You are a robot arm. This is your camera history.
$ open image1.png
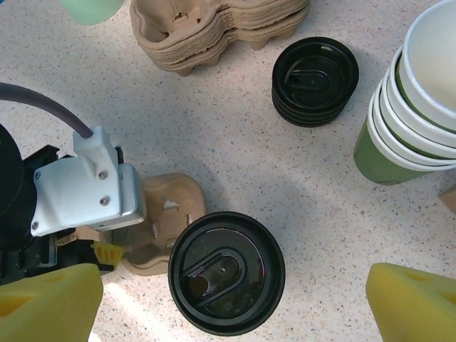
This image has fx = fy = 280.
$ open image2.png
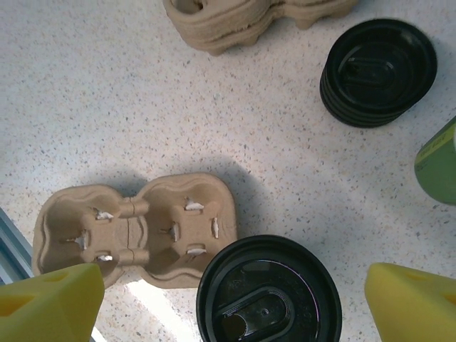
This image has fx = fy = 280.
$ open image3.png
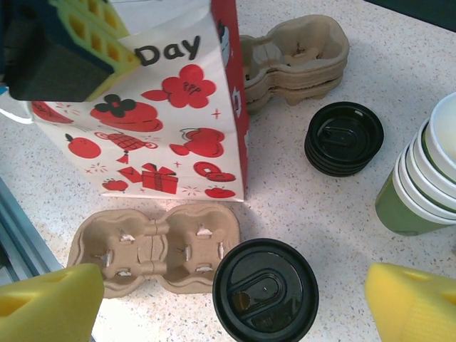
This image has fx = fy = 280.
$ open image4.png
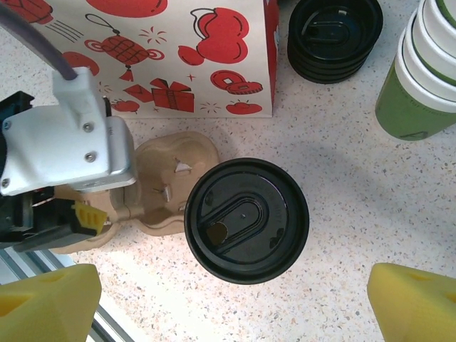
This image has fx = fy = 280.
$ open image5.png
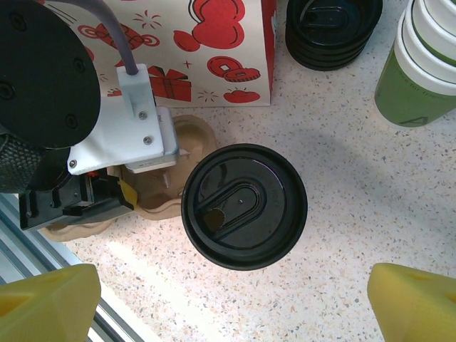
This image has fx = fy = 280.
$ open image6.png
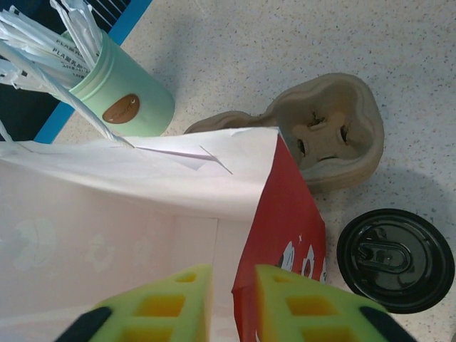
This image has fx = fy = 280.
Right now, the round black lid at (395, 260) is 9 inches from the gripper tips.
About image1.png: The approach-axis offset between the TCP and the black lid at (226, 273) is 3 inches.
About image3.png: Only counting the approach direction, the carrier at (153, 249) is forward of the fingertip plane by 7 inches.
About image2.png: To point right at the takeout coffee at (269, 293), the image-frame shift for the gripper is down.
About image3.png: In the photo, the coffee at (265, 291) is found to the right of the gripper.
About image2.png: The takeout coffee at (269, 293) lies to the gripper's right.
